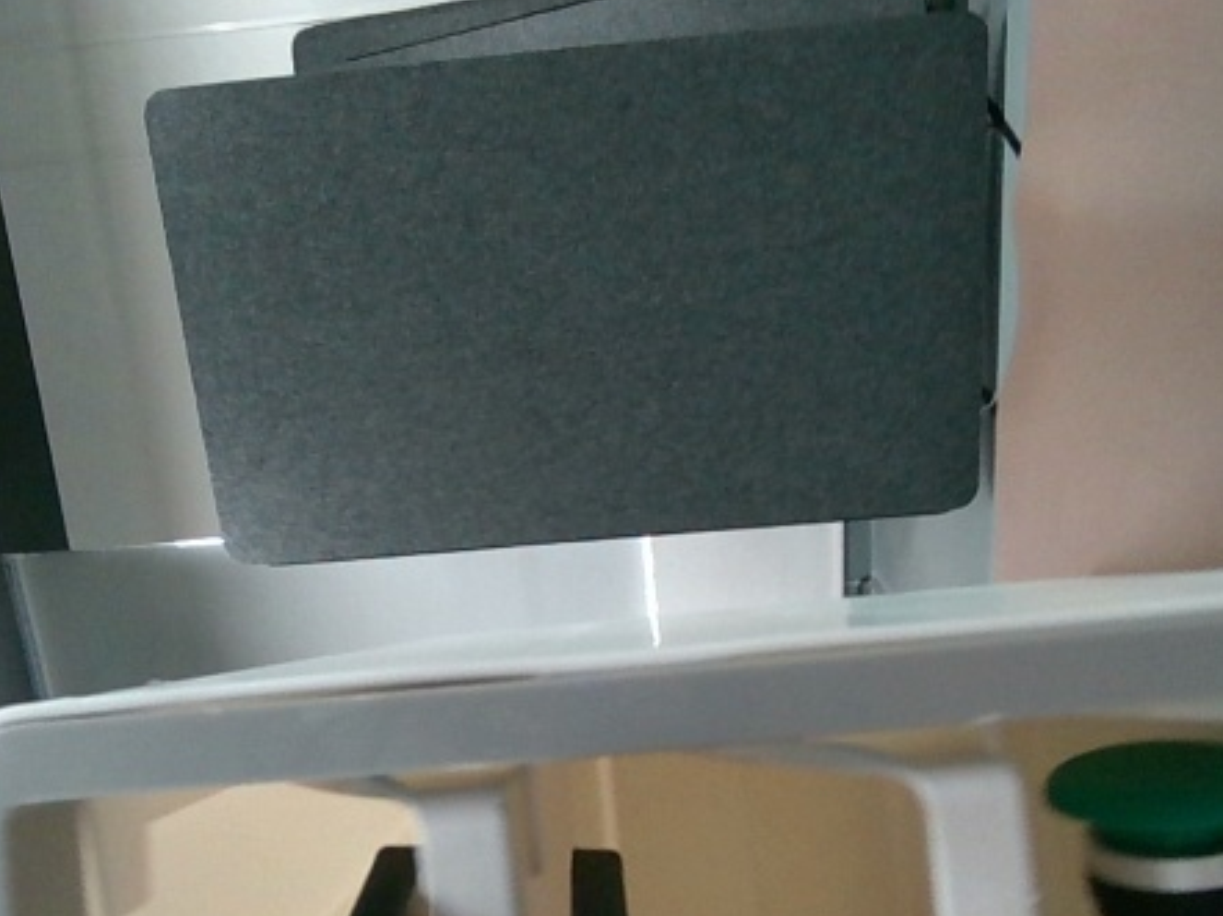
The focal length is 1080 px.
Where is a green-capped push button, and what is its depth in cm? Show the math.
Position in the image: (1169, 795)
Edge pixels: (1167, 743), (1167, 856)
Span in the image = 856 − 743 = 113 px
Actual span ≈ 2.0 cm
Depth = focal length × actual span / span in the image = 1080 × 2.0 / 113 = 19.1 cm
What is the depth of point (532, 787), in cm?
14.5
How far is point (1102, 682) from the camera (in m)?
0.131
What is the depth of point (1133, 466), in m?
0.415
